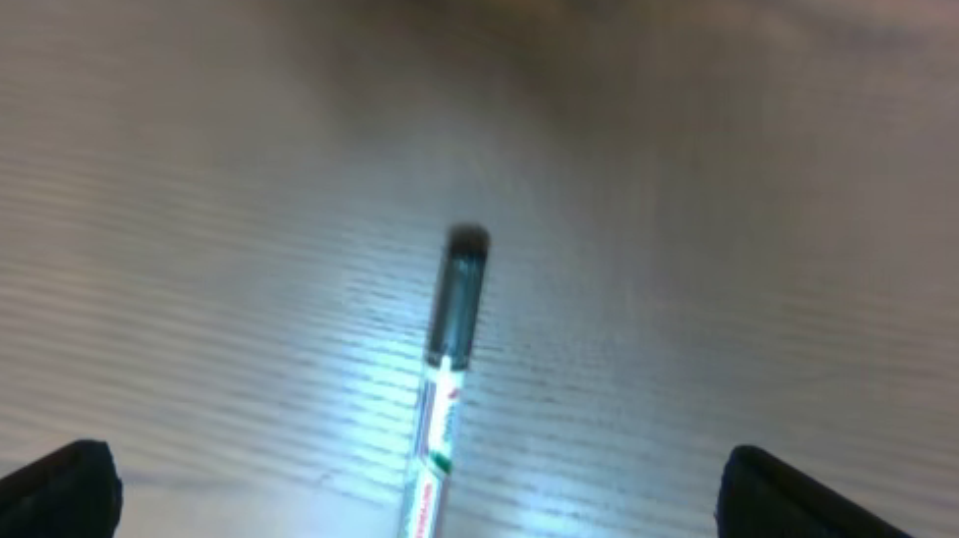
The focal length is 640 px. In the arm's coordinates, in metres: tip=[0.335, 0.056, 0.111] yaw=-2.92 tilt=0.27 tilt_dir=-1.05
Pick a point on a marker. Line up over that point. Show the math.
Marker: at (447, 362)
Where the gripper would land: (435, 294)
Error right in the image ≈ 0.005 m
Error up in the image ≈ -0.021 m
Image right, in the arm's axes = (cos(yaw), sin(yaw)) = (cos(-2.92), sin(-2.92)) = (-0.976, -0.220)
Image up, in the arm's axes = (-sin(yaw), cos(yaw)) = (0.220, -0.976)
Move = error right × image right + error up × image up = 0.005 × (-0.976, -0.220) + (-0.021) × (0.220, -0.976) = (-0.009, 0.019) m
New position = tip + move = (0.335, 0.056) + (-0.009, 0.019) = (0.326, 0.075) m
Length of the move = √((-0.009)² + 0.019²) = 0.021 m
Already lined up (within 0.02 m)? 0.021 ≥ 0.02, so no
